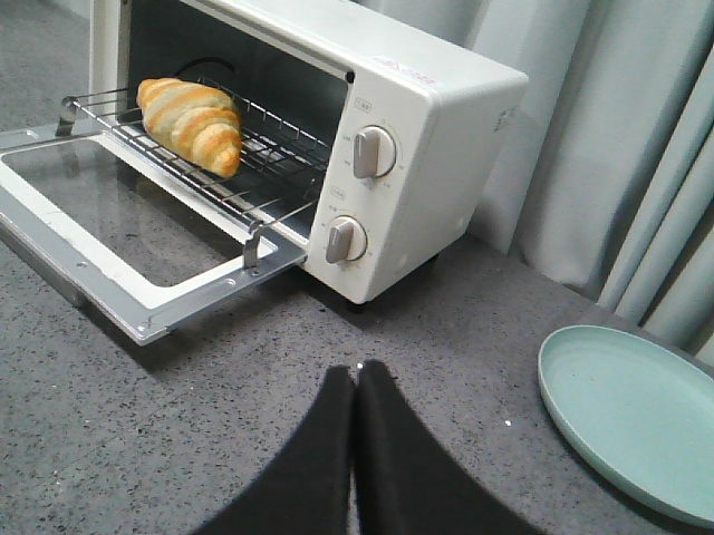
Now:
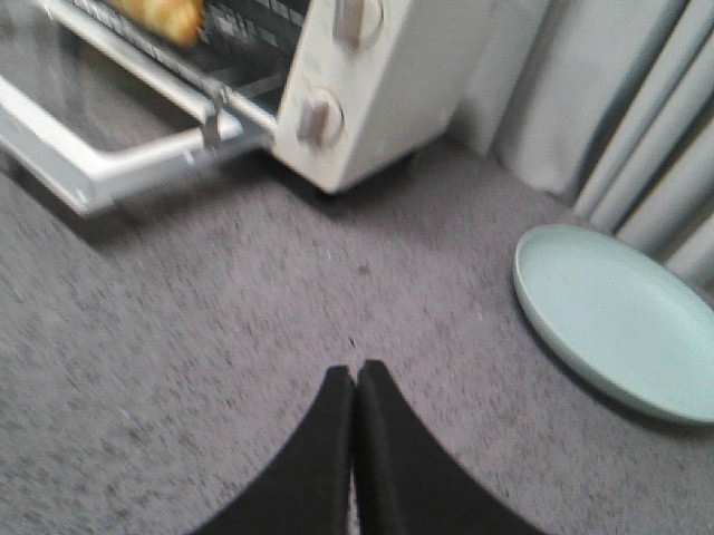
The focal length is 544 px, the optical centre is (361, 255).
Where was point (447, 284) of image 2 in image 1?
[474, 389]
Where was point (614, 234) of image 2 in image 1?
[640, 327]
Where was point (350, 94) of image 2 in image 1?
[374, 221]
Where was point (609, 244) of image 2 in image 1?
[633, 339]
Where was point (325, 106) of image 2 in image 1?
[350, 232]
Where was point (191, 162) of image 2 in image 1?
[234, 286]
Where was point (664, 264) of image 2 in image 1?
[695, 356]
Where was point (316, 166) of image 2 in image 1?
[345, 282]
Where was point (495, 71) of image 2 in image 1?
[510, 176]
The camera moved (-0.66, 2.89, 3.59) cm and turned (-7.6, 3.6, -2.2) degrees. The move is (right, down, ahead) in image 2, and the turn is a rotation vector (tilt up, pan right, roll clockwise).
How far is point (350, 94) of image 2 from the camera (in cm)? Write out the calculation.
In image 1: (374, 221)
Lens distortion: small
Without the rotation = (374, 221) rotated by (7.6, -3.6, 2.2) degrees = (342, 147)
Parallax in y = 147 - 94 = 53 px
Pixels from centre = 147 - 255 = -108 px
Depth = (focal length * move down - pixels from centre * move ahead) / parallax = (544 * 2.89 - (-108) * 3.59) / 53 = (1572.16 - (-387.72)) / 53 = 1959.88 / 53 = 37.0 cm
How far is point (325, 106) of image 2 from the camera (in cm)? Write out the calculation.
In image 1: (350, 232)
Lens distortion: small
Without the rotation = (350, 232) rotated by (7.6, -3.6, 2.2) degrees = (318, 158)
Parallax in y = 158 - 106 = 52 px
Pixels from centre = 158 - 255 = -97 px
Depth = (focal length * move down - pixels from centre * move ahead) / parallax = (544 * 2.89 - (-97) * 3.59) / 52 = (1572.16 - (-348.23)) / 52 = 1920.39 / 52 = 36.9 cm
